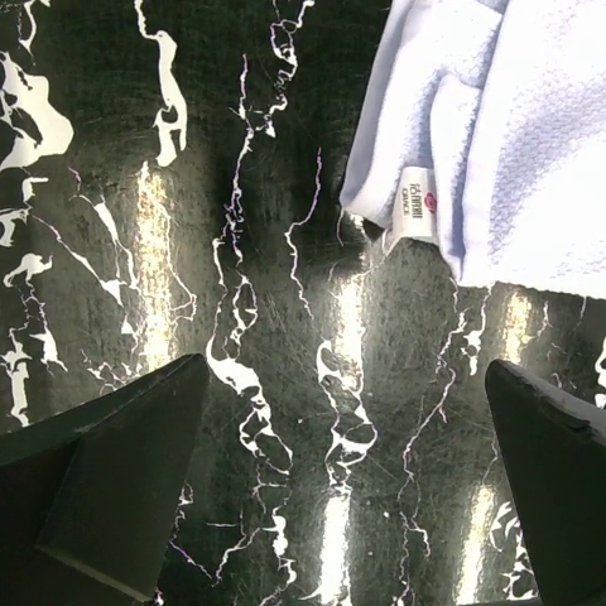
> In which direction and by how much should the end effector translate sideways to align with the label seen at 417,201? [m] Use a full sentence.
Relative to the jaws, the side-to-side position of the label seen at 417,201 is 0.029 m right.
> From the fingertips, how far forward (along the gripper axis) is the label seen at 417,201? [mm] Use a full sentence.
The label seen at 417,201 lies ahead of the gripper tips, along the gripper axis, by 91 mm.
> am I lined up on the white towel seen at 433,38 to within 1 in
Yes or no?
no
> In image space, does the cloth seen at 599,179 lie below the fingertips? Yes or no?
No.
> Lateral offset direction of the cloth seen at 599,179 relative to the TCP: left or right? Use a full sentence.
Horizontally, the cloth seen at 599,179 is offset from the gripper to the right.
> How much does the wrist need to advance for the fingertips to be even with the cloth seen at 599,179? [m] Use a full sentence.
Looking down the gripper's axis, the fingertips are behind the cloth seen at 599,179 by 0.115 m.
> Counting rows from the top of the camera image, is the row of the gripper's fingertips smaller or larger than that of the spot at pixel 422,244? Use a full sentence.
The row number is larger for the gripper's fingertips.
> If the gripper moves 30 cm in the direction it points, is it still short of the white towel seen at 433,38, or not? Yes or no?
no
